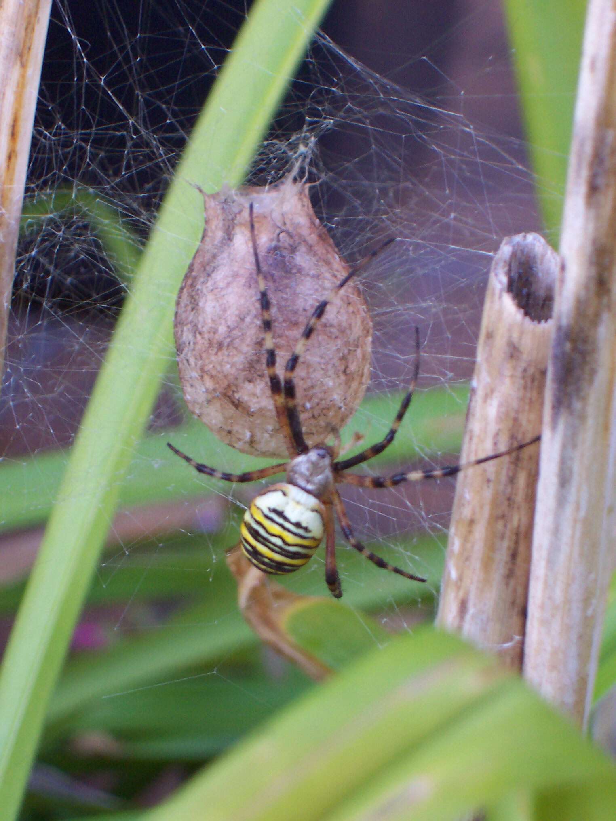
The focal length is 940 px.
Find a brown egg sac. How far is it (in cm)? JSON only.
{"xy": [239, 322], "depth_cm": 9.1}
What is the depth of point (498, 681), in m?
0.056
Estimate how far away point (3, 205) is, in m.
0.089
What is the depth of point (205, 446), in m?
0.129
